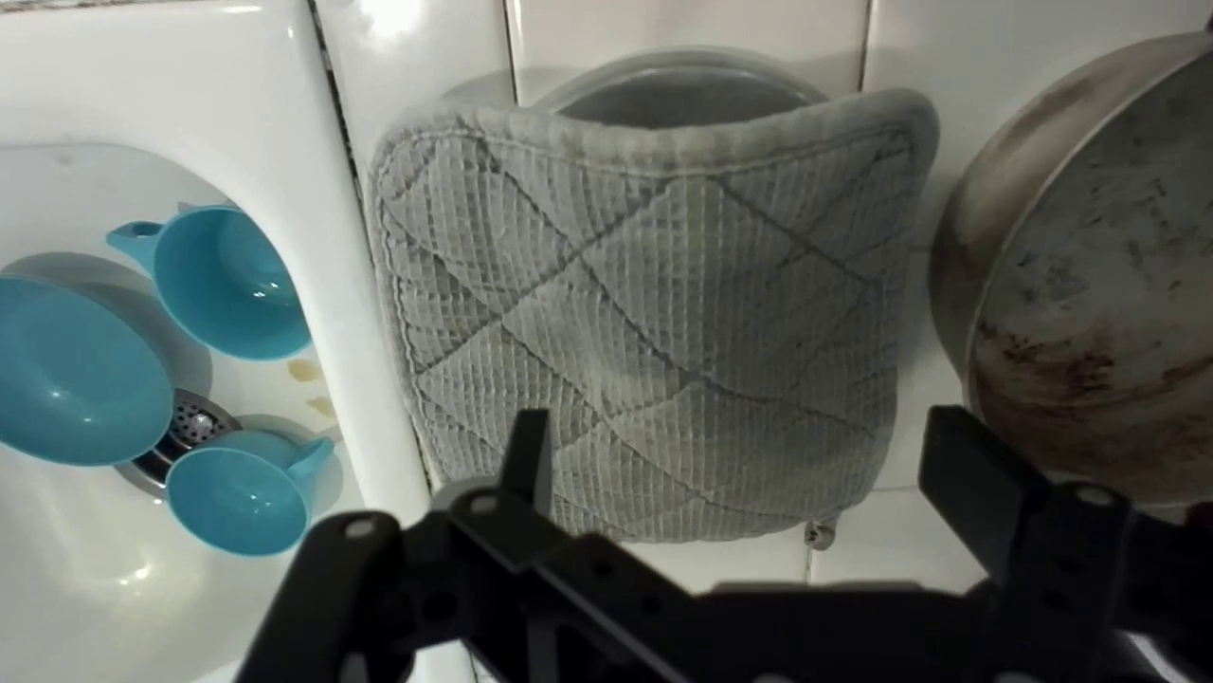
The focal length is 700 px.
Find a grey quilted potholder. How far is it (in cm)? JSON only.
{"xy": [636, 313], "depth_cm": 18.2}
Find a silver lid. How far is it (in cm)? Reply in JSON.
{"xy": [678, 96], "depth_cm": 19.7}
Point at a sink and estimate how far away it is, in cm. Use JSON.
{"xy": [351, 378], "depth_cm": 26.7}
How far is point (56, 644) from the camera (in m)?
0.562
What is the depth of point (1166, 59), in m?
0.185
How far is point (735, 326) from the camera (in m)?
0.183
